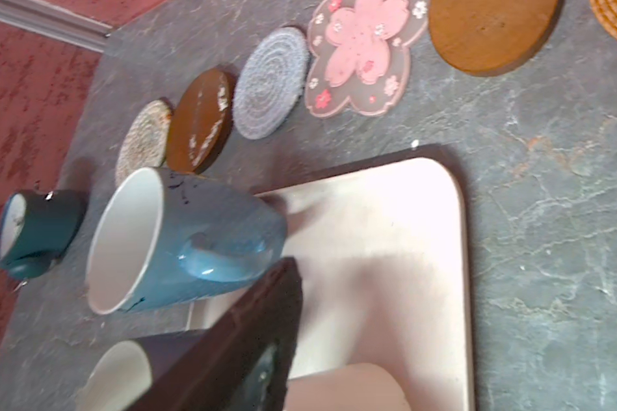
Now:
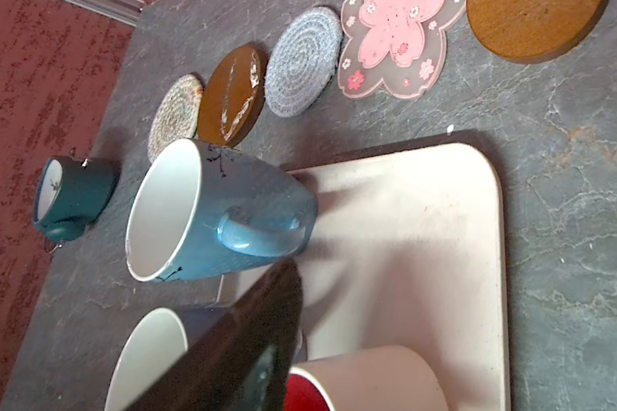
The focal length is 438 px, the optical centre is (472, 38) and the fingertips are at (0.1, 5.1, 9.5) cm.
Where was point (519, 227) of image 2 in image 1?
[481, 237]
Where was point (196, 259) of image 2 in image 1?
[159, 288]
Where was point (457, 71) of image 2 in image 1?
[421, 87]
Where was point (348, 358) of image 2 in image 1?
[317, 378]
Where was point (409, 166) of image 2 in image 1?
[375, 182]
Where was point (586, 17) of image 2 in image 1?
[540, 29]
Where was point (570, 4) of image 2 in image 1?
[525, 17]
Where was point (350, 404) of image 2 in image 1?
out of view
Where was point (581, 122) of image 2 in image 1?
[538, 132]
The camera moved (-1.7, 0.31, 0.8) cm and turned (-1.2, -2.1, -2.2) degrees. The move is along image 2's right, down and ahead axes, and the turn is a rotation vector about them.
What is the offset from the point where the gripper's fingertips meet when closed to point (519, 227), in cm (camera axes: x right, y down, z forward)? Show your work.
Same point in image 1: (481, 237)
Lens distortion: small
Without the rotation = (481, 237) rotated by (1.2, 2.1, 2.2) degrees = (490, 227)
Disparity in x = 490 - 519 = -29 px
Pixels from centre = 490 - 472 = 18 px
Depth = (focal length * move right - pixels from centre * move ahead) / disparity = (438 * (-1.7) - 18 * 0.8) / (-29) = (-744.6 - 14.4) / (-29) = -759 / (-29) = 26.2 cm
Right of the camera: about 2.8 cm
Down from the camera: about 10.5 cm
Offset = (right, down, depth) - fingertips = (2.8, 10.5, 26.2) - (0.1, 5.1, 9.5) = (2.7, 5.4, 16.7) cm
If I closed now, would that point be between the fingertips? no
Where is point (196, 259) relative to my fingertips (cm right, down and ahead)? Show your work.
Same point in image 1: (159, 288)
Lens distortion: small
Without the rotation = (159, 288) rotated by (1.2, 2.1, 2.2) degrees = (177, 259)
Disparity in x = 177 - 196 = -19 px
Pixels from centre = 177 - 472 = -295 px
Depth = (focal length * move right - pixels from centre * move ahead) / disparity = (438 * (-1.7) - (-295) * 0.8) / (-19) = (-744.6 - (-236)) / (-19) = -508.6 / (-19) = 26.8 cm
Right of the camera: about -17.0 cm
Down from the camera: about 12.6 cm
Offset = (right, down, depth) - fingertips = (-17.0, 12.6, 26.8) - (0.1, 5.1, 9.5) = (-17.1, 7.5, 17.3) cm
If I closed now, would that point be between the fingertips? no
